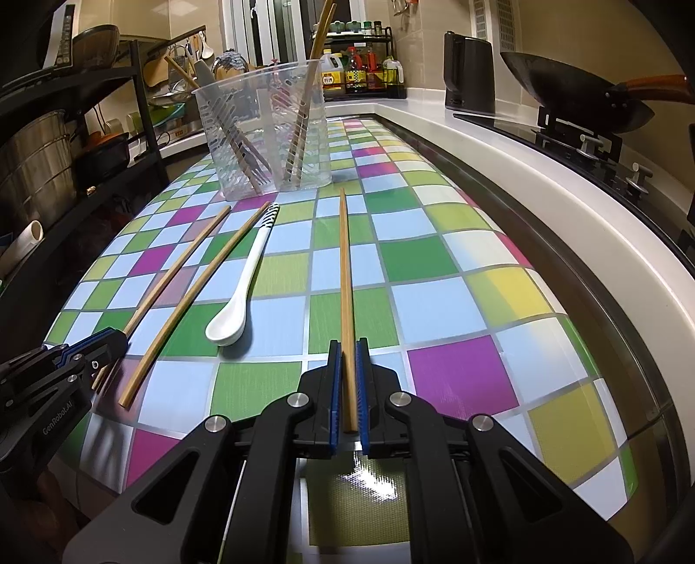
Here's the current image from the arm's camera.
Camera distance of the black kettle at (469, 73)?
19.3 in
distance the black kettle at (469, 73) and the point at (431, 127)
14.9 in
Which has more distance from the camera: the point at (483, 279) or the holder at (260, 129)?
the holder at (260, 129)
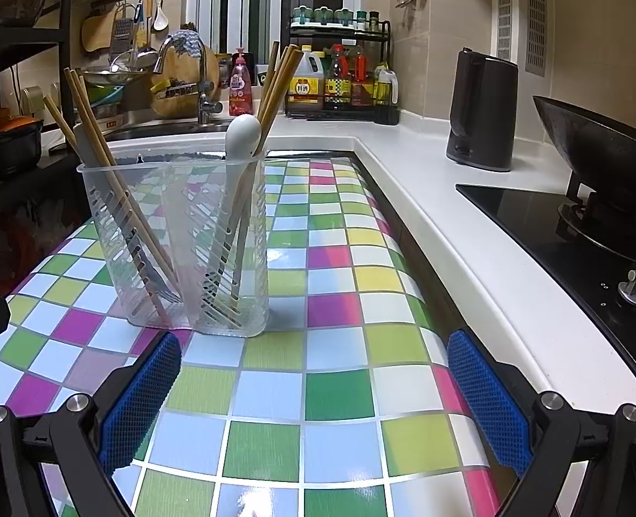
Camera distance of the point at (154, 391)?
3.2 in
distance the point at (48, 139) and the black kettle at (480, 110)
54.5 in
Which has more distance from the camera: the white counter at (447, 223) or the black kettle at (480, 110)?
the black kettle
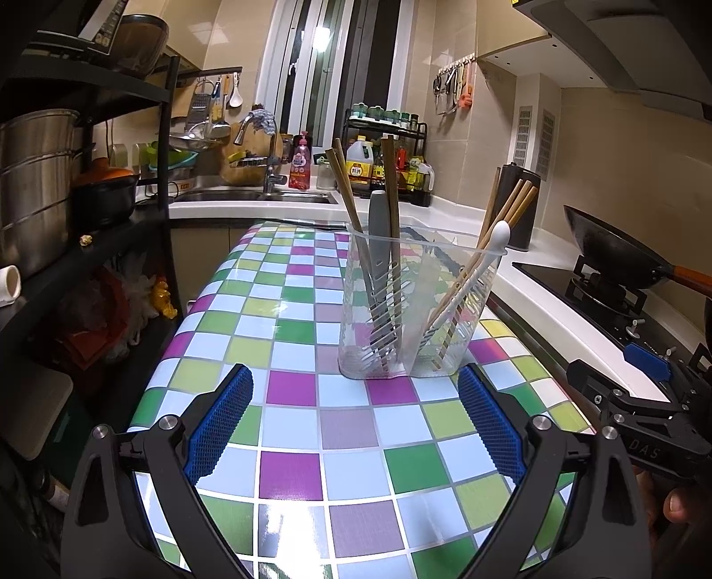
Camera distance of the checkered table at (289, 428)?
8.3 in
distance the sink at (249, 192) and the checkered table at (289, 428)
45.8 in
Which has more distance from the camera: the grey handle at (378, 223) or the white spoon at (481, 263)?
the white spoon
